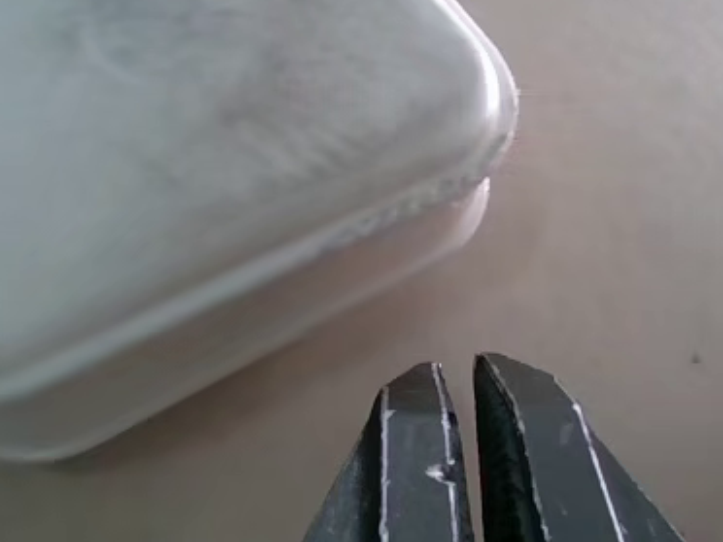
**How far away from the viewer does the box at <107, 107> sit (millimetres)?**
107 mm.

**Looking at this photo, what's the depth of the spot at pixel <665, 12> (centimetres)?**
15.8 cm.

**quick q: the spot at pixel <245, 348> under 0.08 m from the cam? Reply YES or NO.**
NO.

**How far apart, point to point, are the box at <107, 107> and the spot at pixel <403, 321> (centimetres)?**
5.2 cm.

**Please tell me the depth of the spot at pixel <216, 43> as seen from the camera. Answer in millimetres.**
111 mm.

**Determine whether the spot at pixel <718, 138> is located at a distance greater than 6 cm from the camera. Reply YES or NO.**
YES.

